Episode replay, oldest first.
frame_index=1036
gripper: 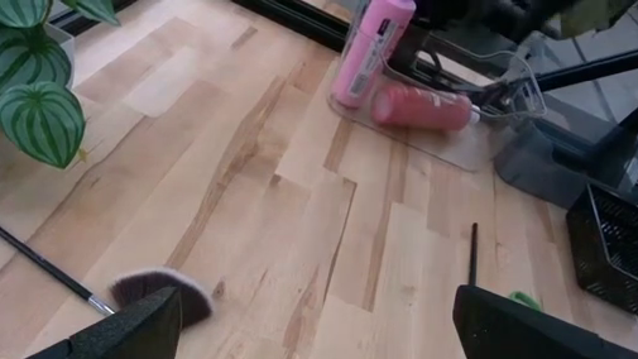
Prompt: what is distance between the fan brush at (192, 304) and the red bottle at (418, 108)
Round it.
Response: roughly 0.40 m

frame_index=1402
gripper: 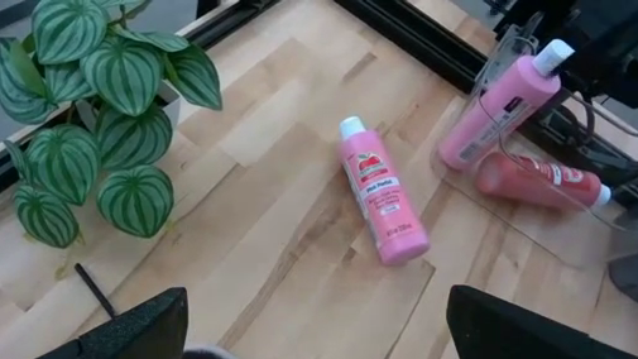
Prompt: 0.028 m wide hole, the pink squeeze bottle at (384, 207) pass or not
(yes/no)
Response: no

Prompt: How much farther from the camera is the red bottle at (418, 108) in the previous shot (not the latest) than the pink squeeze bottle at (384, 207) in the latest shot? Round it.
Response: 0.13 m

